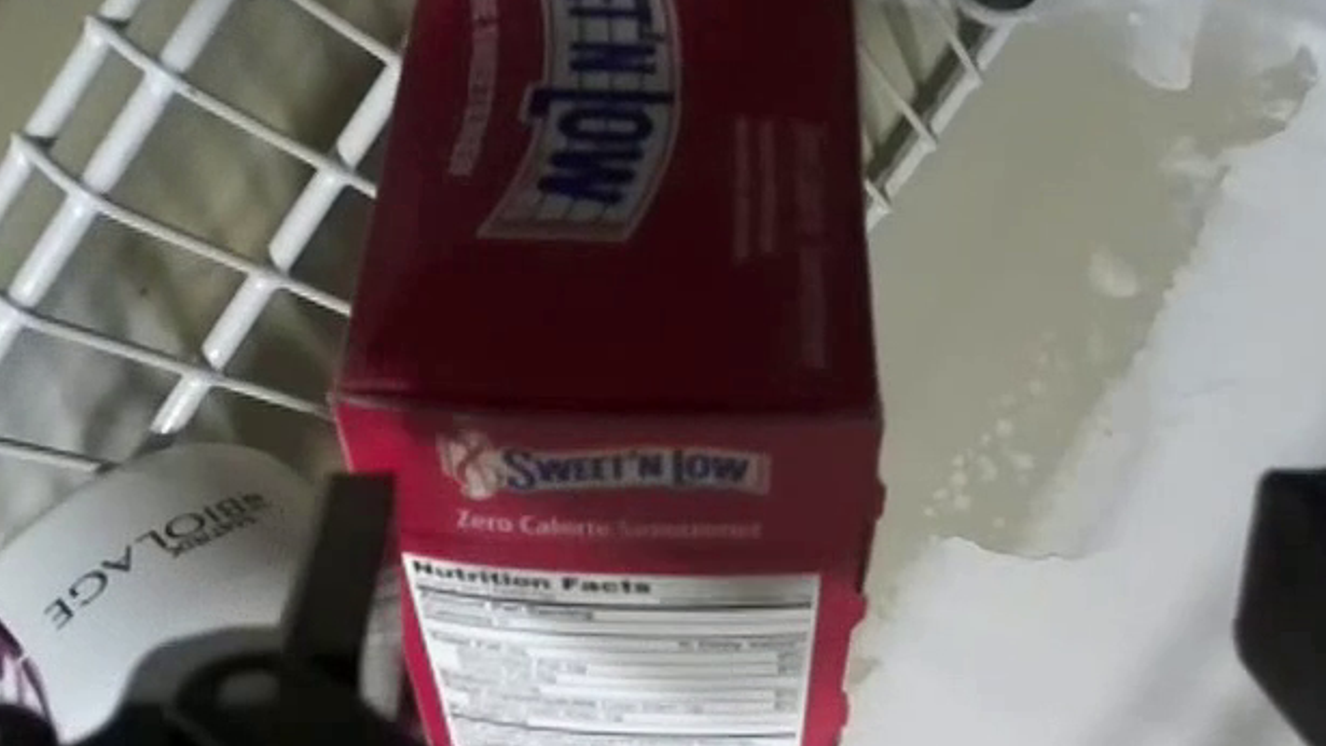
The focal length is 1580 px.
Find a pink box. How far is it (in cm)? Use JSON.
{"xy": [628, 197], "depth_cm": 20.3}
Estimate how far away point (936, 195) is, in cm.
53.5
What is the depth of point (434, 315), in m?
0.20
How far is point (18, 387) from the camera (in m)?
0.29
